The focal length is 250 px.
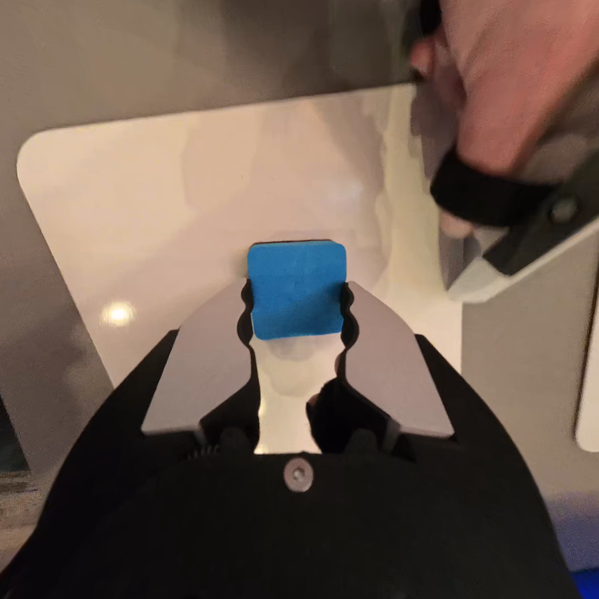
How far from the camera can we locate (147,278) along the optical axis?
139 millimetres

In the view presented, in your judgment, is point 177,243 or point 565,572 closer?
point 565,572

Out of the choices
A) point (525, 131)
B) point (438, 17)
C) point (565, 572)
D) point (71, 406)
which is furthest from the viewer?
point (71, 406)

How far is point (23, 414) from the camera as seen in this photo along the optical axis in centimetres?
15.0

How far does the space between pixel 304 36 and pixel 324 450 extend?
251 mm

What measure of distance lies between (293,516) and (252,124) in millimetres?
152

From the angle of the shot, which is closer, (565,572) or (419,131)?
(565,572)

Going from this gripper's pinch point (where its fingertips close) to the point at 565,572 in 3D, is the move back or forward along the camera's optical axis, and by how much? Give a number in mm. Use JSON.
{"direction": "back", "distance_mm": 102}

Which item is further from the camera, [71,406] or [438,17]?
[71,406]

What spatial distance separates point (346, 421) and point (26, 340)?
0.582ft

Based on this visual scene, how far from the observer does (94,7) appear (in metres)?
0.11

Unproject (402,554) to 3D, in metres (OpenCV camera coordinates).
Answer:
(0.017, 0.041, 0.040)

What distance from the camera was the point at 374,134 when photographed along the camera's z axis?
0.443 feet

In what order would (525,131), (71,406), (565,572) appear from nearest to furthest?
1. (565,572)
2. (525,131)
3. (71,406)

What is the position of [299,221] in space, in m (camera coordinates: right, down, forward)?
(0.000, -0.044, 0.142)

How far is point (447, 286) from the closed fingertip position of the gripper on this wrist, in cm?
10.1

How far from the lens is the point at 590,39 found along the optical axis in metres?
0.07

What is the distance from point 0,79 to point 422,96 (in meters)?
0.20

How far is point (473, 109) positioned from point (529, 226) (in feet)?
0.14

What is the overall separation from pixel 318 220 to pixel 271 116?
0.183ft

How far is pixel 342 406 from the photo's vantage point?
7.4 centimetres

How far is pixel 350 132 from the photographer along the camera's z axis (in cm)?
13.3

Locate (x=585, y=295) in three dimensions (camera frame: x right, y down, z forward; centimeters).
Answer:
(21.0, -0.3, 18.4)

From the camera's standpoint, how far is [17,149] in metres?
0.12

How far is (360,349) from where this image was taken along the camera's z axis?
0.09 m

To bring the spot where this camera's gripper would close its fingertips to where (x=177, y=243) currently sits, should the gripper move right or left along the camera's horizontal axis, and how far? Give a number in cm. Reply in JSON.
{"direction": "left", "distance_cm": 6.5}

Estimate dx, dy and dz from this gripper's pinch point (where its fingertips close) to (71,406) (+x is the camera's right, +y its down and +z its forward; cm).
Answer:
(-13.8, 7.3, 0.9)
